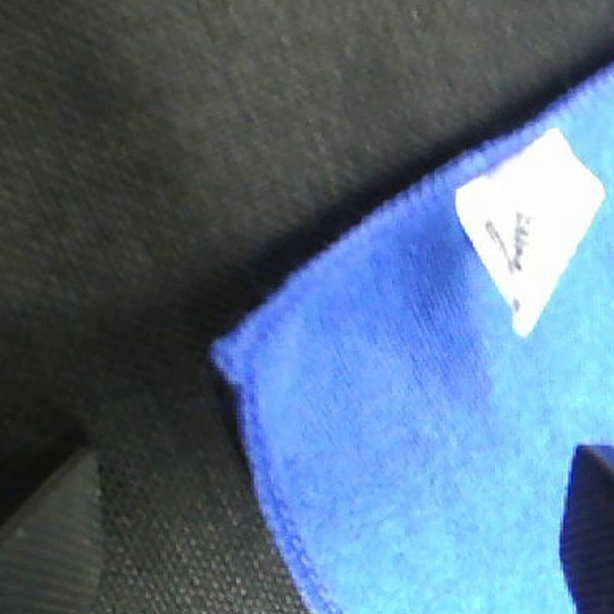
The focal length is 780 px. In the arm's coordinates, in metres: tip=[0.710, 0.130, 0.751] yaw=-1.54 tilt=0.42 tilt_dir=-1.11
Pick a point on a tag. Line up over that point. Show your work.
Tag: pixel (527, 229)
Spot straight below the gripper: (295, 462)
Error right in the image ≈ 0.046 m
Error up in the image ≈ 0.040 m
Image right, in the arm's axes = (cos(yaw), sin(yaw)) = (cos(-1.54), sin(-1.54)) = (0.031, -1.000)
Image up, in the arm's axes = (-sin(yaw), cos(yaw)) = (1.000, 0.031)
Move = error right × image right + error up × image up = 0.046 × (0.031, -1.000) + 0.040 × (1.000, 0.031) = (0.041, -0.045) m
New position = tip + move = (0.710, 0.130) + (0.041, -0.045) = (0.751, 0.085) m
Length of the move = √(0.041² + (-0.045)²) = 0.061 m
Lined up before moving (within 0.02 m)? 0.061 ≥ 0.02, so no
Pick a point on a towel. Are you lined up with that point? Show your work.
Towel: pixel (590, 349)
Spot straight below the gripper: (295, 462)
Error right in the image ≈ 0.064 m
Error up in the image ≈ 0.014 m
Image right, in the arm's axes = (cos(yaw), sin(yaw)) = (cos(-1.54), sin(-1.54)) = (0.031, -1.000)
Image up, in the arm's axes = (-sin(yaw), cos(yaw)) = (1.000, 0.031)
Move = error right × image right + error up × image up = 0.064 × (0.031, -1.000) + 0.014 × (1.000, 0.031) = (0.016, -0.064) m
New position = tip + move = (0.710, 0.130) + (0.016, -0.064) = (0.726, 0.066) m
Length of the move = √(0.016² + (-0.064)²) = 0.066 m
Lined up (within 0.02 m)? 0.066 ≥ 0.02, so no
